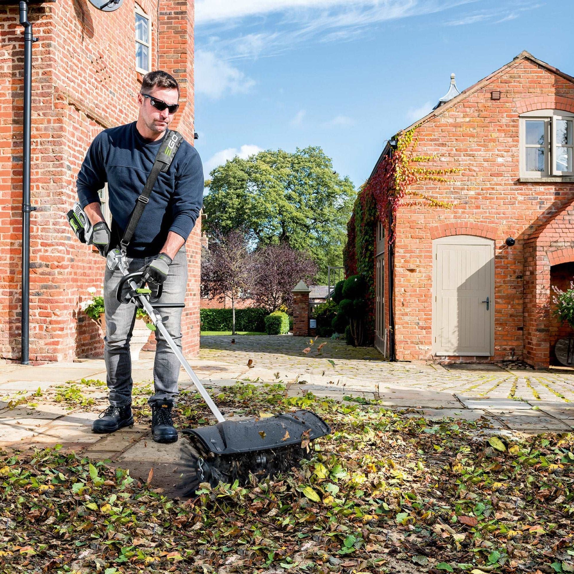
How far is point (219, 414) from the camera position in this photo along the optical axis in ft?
9.45

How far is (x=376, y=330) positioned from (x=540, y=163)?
5.42m

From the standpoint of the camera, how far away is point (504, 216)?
10.4 m

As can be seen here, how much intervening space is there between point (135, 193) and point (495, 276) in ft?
27.7

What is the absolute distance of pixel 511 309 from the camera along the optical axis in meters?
10.4

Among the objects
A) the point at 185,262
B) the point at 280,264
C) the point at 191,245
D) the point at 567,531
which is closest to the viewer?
the point at 567,531

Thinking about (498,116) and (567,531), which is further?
(498,116)

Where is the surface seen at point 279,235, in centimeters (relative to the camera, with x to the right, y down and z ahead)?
(-53, -366, 3859)

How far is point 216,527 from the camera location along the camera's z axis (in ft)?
8.38

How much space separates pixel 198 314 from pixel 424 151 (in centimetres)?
538

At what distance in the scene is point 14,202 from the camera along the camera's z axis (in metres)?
7.34

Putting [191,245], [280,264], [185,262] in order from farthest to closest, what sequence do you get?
[280,264] → [191,245] → [185,262]

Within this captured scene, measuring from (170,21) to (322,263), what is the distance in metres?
29.7

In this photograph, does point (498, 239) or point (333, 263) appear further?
point (333, 263)

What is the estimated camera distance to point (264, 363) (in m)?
9.58

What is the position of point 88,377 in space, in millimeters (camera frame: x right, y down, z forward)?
(-2191, 1002, 6020)

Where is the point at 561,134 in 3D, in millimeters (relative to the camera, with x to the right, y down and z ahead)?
(5299, -2938, 10539)

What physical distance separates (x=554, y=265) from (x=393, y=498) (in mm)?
8564

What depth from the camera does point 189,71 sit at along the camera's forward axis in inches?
402

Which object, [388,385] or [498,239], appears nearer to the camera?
[388,385]

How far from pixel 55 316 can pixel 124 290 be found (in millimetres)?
4366

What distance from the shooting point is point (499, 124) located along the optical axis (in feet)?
34.0

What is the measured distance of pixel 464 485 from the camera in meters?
3.09
